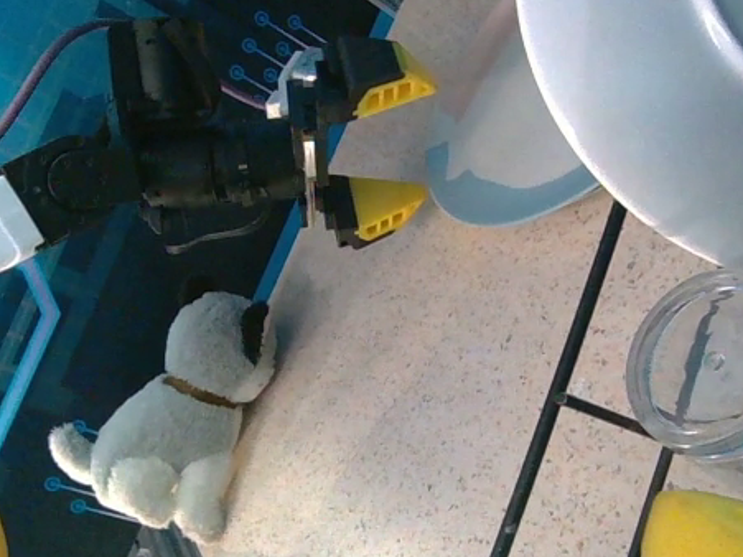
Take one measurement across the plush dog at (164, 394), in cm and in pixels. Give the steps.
Physical size ≈ 23.5 cm
Edge pixels: (127, 513), (201, 281)
Size in the image = √((201 − 127)² + (513 − 281)²) = 244 px
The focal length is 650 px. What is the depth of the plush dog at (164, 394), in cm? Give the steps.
Distance = focal length × physical size / size in the image = 650 × 23.5 / 244 = 62.6 cm
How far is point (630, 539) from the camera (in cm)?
28.4
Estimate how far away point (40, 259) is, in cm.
72.6
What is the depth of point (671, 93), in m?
0.190
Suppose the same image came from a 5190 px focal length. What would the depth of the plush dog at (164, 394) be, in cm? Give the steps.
Distance = focal length × physical size / size in the image = 5190 × 23.5 / 244 = 499.9 cm
